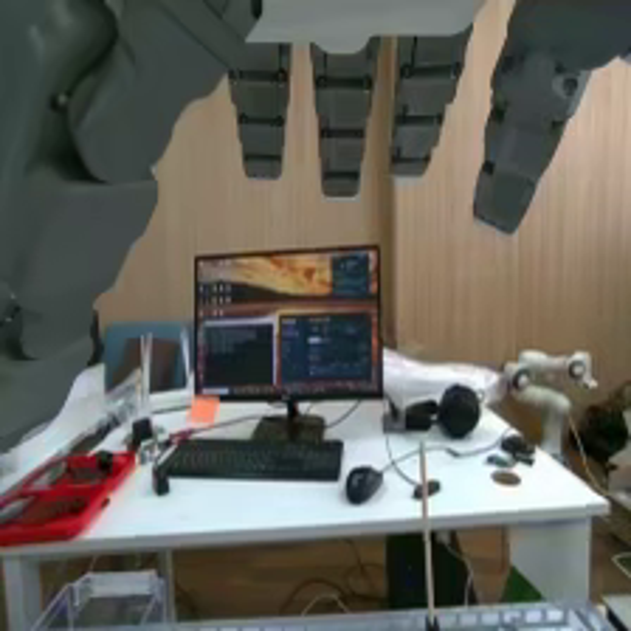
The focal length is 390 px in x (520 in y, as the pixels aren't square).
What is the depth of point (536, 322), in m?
2.542
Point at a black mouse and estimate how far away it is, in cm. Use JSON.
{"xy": [361, 485], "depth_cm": 77.0}
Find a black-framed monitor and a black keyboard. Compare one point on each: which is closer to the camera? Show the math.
Black-framed monitor: at (288, 398), depth: about 105.4 cm
Black keyboard: at (254, 460), depth: about 91.2 cm
Comparison: 91.2 < 105.4
Answer: black keyboard
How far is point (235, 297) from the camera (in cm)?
108.9
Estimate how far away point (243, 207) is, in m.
2.580
